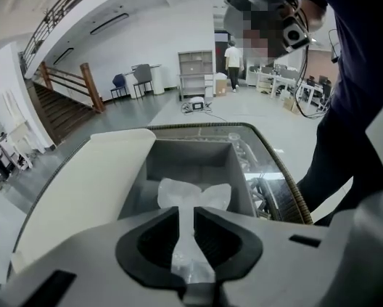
Prompt: How much is the distance from the spot at (194, 107) to the spot at (157, 96)? In m, please. Roughly is fine.
Response: roughly 1.0 m

Prompt: how much deeper in the frame is the spot at (225, 91) than the spot at (236, 119)
In m, please. Roughly is fine.
Response: roughly 1.0 m

Prompt: I want to know how far the spot at (157, 96) is from the camera. In m, please. Roughly is fine.
Response: roughly 2.3 m

